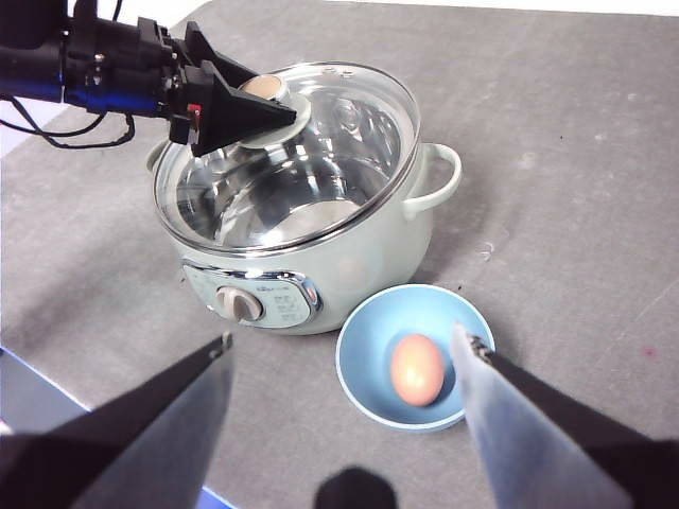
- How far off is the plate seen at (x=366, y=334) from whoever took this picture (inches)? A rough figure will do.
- 16 in
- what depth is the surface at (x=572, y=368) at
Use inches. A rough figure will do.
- 15 in
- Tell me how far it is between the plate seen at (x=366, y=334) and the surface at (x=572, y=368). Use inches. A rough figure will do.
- 7 in
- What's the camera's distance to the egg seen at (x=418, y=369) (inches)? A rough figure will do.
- 14 in
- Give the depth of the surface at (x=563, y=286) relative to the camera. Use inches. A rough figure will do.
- 17 in
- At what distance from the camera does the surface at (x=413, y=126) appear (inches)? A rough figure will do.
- 16 in
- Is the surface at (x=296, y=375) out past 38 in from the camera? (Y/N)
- N
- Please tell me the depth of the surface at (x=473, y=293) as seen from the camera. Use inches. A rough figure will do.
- 18 in
